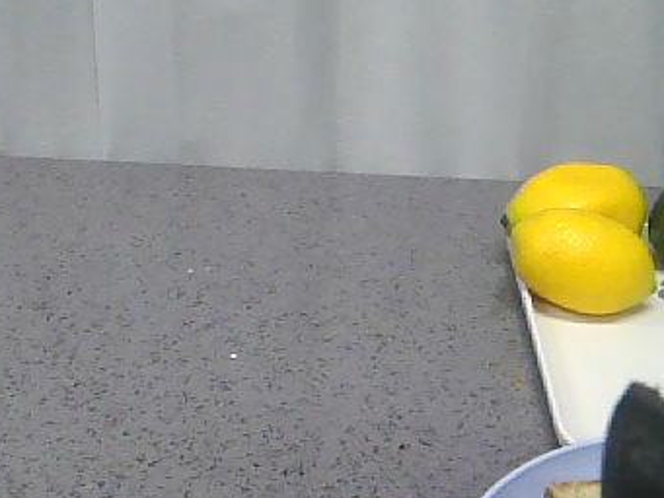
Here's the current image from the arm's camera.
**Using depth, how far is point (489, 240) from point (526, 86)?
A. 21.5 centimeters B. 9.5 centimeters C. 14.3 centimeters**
C

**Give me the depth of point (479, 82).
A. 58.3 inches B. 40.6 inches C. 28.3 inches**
C

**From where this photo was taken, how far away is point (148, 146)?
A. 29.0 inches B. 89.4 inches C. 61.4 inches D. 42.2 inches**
A

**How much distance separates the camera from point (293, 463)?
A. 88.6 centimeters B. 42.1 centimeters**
B

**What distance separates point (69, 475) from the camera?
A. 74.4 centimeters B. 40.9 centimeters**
B

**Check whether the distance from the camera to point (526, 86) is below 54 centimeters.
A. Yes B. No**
B

